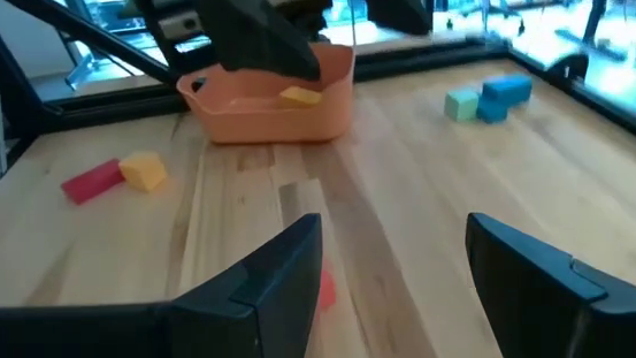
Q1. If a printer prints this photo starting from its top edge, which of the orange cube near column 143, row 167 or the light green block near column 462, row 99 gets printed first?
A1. the light green block

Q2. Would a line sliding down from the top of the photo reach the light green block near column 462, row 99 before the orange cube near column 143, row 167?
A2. yes

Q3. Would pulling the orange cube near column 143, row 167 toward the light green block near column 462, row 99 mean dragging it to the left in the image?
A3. no

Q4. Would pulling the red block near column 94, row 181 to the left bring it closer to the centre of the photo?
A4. no

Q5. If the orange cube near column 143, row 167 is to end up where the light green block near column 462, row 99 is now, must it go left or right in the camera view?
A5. right

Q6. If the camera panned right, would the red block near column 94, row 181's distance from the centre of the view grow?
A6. yes

